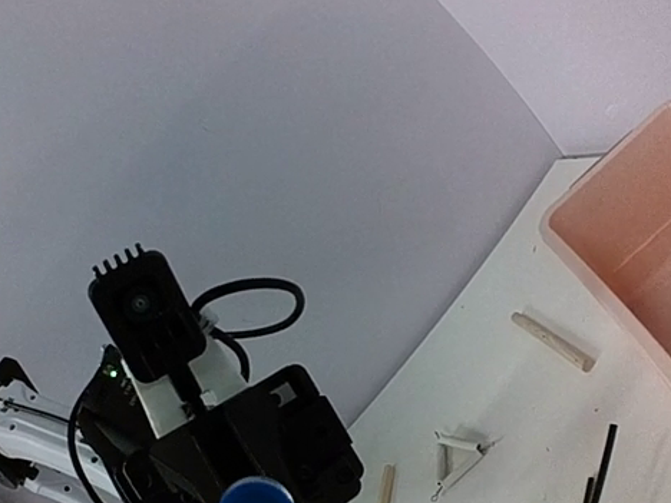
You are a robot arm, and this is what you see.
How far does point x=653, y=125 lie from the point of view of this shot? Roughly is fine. In this image, the depth of point x=653, y=125 is roughly 16 inches.
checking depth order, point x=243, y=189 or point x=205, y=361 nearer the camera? Out of point x=243, y=189 and point x=205, y=361, closest to the camera is point x=205, y=361.
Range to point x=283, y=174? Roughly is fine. The camera sees point x=283, y=174 at a depth of 26 inches.
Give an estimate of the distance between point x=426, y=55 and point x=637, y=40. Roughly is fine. The direct distance between point x=426, y=55 and point x=637, y=40 works out to 13 inches.
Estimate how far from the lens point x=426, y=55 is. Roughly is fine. Point x=426, y=55 has a depth from the camera of 28 inches.
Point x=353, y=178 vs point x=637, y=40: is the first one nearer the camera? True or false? False.
